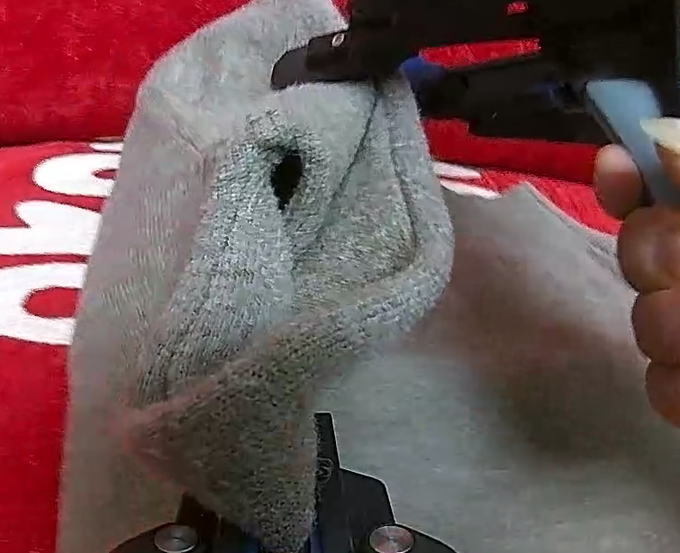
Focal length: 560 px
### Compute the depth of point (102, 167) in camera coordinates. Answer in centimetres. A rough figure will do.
35 centimeters.

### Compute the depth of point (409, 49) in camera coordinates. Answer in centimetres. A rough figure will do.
16 centimeters.

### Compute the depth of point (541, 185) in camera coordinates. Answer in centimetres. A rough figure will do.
44 centimeters.

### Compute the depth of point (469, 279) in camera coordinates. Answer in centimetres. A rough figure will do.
28 centimeters.

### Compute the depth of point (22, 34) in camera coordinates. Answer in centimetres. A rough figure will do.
30 centimeters.

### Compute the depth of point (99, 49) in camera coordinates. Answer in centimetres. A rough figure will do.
31 centimeters.

